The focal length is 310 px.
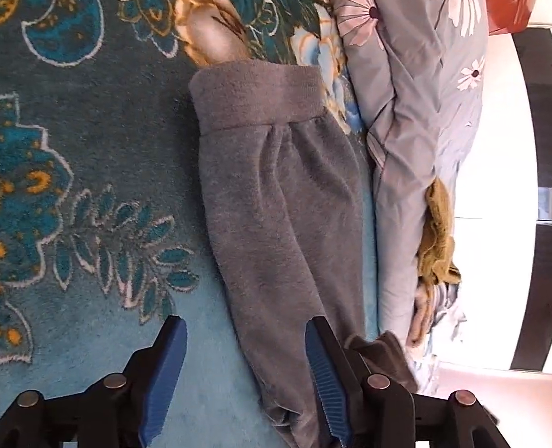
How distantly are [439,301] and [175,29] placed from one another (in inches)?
26.43

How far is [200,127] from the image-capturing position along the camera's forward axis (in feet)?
0.619

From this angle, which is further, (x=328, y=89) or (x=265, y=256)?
(x=328, y=89)

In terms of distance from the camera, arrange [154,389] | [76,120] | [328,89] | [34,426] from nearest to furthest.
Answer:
[34,426] → [154,389] → [76,120] → [328,89]

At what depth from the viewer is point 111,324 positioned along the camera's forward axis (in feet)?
0.473

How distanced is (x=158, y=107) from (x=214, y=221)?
82 millimetres

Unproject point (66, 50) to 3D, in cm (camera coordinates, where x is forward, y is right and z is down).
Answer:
(11.6, -10.8, -9.6)

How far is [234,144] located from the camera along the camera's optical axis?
7.47 inches

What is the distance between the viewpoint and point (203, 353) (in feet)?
0.644

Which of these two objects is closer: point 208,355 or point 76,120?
point 76,120

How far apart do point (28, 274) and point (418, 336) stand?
0.646 metres

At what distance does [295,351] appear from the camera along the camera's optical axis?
0.248 meters

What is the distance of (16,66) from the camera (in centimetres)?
9.4

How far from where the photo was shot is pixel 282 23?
0.271 meters

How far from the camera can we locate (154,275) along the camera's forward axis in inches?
6.60

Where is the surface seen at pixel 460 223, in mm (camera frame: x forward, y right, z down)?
(1697, 1179, -17)

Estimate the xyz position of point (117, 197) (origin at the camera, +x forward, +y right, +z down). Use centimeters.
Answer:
(14.8, -8.4, -1.5)

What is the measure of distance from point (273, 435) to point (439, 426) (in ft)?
0.906

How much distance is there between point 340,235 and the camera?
0.980 feet

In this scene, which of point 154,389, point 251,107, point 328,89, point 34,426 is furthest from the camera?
point 328,89

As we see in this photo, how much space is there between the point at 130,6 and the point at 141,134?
92mm

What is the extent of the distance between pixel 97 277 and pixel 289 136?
0.559ft

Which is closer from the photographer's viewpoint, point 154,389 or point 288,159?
point 154,389
